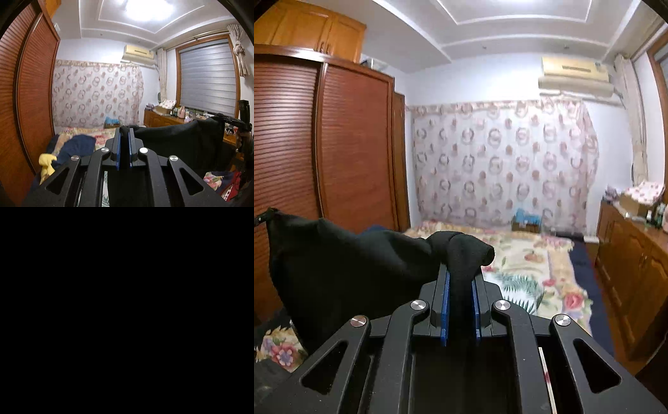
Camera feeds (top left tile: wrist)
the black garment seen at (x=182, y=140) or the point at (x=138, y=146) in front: The point at (x=138, y=146).
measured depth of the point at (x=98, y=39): 2.0 m.
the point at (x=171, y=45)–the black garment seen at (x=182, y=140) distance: 2.7 m.
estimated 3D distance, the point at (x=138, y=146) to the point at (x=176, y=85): 2.5 m.
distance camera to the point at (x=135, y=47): 2.2 m.
